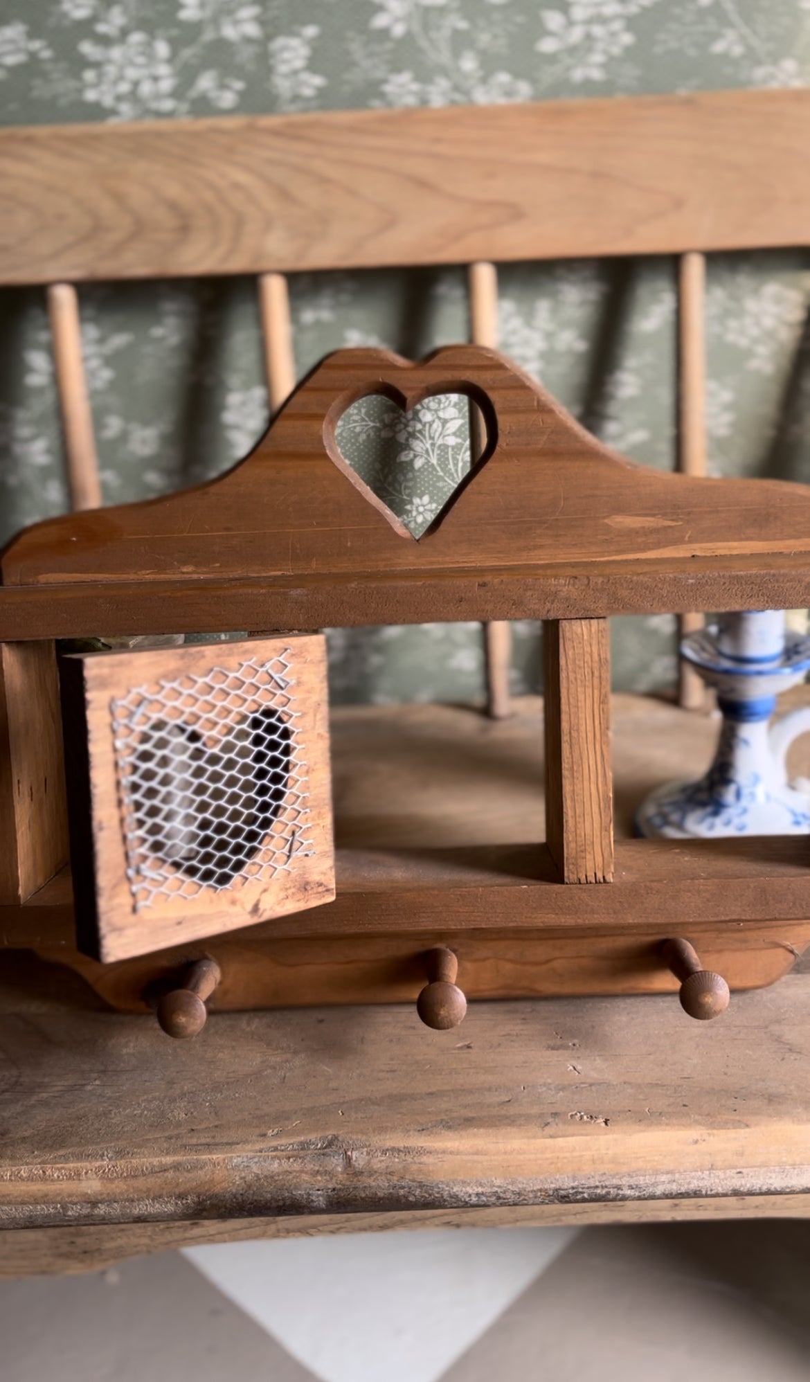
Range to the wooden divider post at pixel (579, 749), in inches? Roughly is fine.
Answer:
32
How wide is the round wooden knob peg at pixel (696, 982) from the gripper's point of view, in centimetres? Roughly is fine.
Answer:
2
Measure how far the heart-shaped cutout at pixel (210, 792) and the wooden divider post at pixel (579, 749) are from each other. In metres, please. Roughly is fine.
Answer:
0.19
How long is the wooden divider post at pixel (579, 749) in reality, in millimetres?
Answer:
137
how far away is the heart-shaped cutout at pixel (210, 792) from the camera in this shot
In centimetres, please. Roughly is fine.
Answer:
79
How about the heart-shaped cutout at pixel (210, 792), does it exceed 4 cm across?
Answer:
yes
